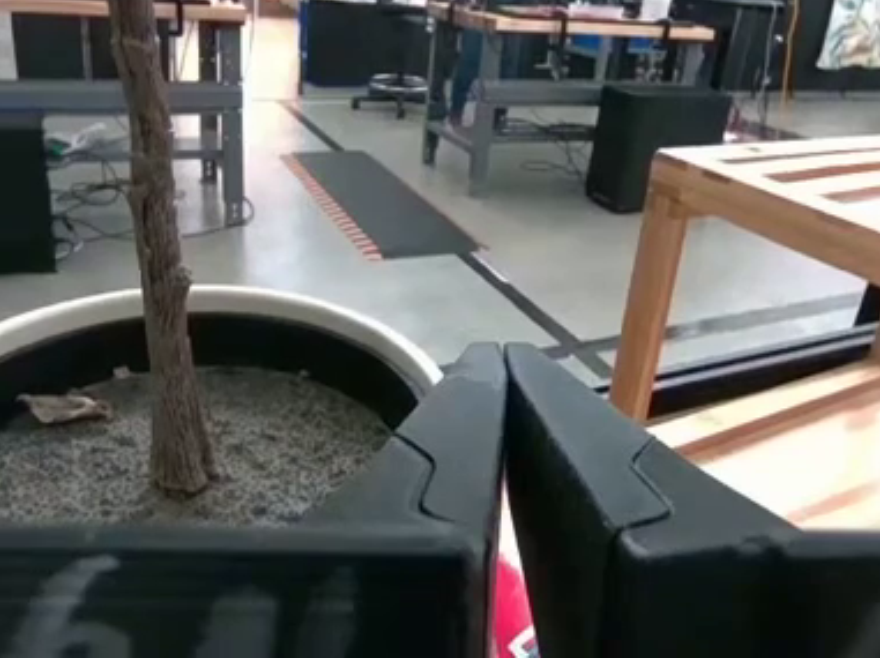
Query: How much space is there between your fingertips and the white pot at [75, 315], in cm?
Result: 24.7 centimetres
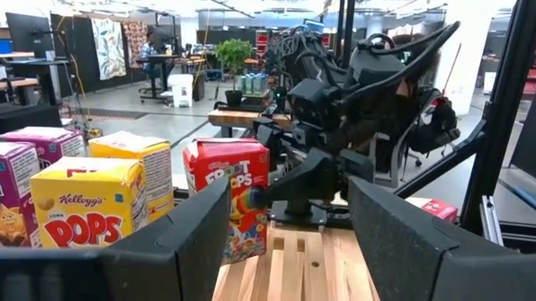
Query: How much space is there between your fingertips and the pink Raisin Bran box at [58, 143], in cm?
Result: 29.9 centimetres
